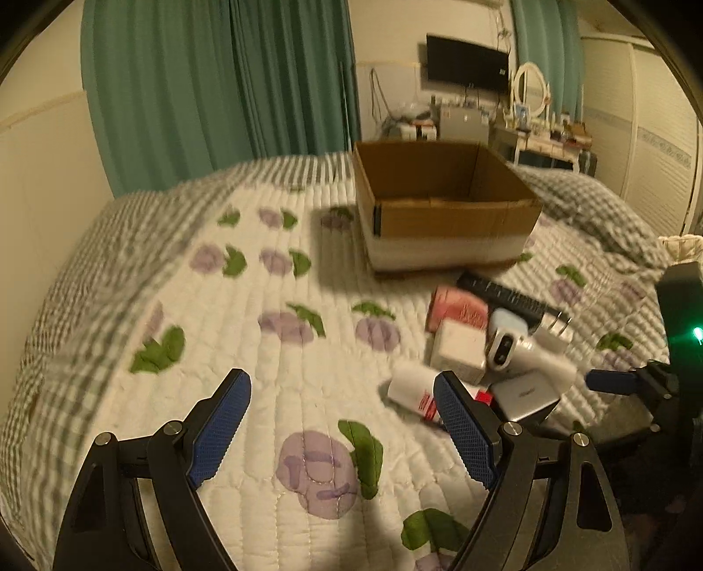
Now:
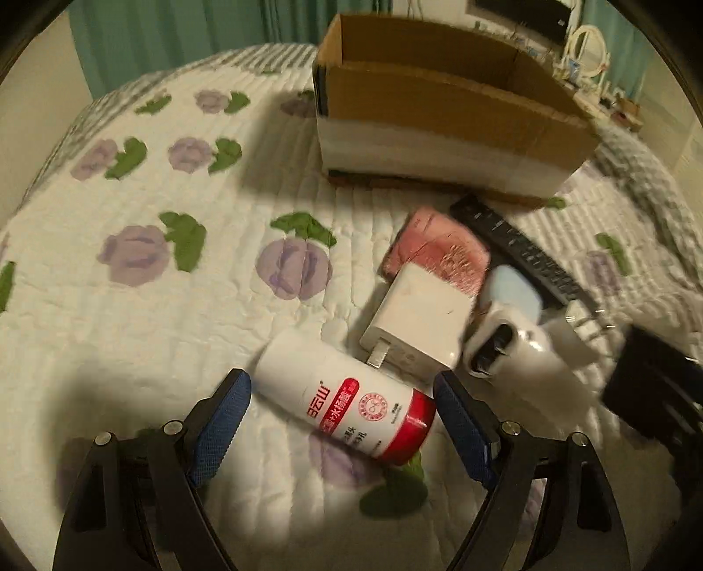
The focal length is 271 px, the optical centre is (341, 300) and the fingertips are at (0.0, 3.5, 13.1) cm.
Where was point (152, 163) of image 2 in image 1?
[253, 267]
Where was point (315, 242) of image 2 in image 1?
[383, 318]
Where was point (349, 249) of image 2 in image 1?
[404, 320]
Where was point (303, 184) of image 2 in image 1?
[359, 282]
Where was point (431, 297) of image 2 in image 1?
[463, 334]
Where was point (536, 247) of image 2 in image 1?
[515, 292]
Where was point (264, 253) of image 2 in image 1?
[357, 327]
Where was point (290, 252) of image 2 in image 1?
[372, 325]
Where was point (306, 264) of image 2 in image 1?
[384, 331]
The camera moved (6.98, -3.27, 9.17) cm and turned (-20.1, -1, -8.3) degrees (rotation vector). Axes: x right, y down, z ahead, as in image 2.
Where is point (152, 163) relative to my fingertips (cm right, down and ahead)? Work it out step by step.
In image 1: (253, 267)
Lens distortion: too large to triangulate
Estimated depth: about 14.8 cm
Right of the camera: about -14.3 cm
Down from the camera: about -10.4 cm
From the fingertips = (right, down, depth) - fingertips = (-14.3, -10.4, 14.8) - (0.0, 3.5, 13.1) = (-14.3, -13.9, 1.7) cm
Between the fingers? no
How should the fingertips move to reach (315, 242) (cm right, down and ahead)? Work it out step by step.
In image 1: (383, 318)
Lens distortion: small
Without the rotation = (383, 318) rotated by (20.1, 1, 8.3) degrees = (393, 228)
Shift in x = 393 - 315 = 78 px
Pixels from centre = 393 - 341 = 52 px
Depth = (focal length * move right - pixels from centre * move ahead) / shift = (271 * 6.98 - 52 * 9.17) / 78 = (1891.58 - 476.84) / 78 = 1414.74 / 78 = 18.1 cm
Right of the camera = (x - centre x) * depth / focal length = (315 - 341) * 18.1 / 271 = -1.7 cm
Down from the camera = (y - centre y) * depth / focal length = (242 - 300) * 18.1 / 271 = -3.9 cm
From the fingertips = (right, down, depth) - fingertips = (-1.7, -3.9, 18.1) - (0.0, 3.5, 13.1) = (-1.7, -7.4, 5.0) cm
Between the fingers? no
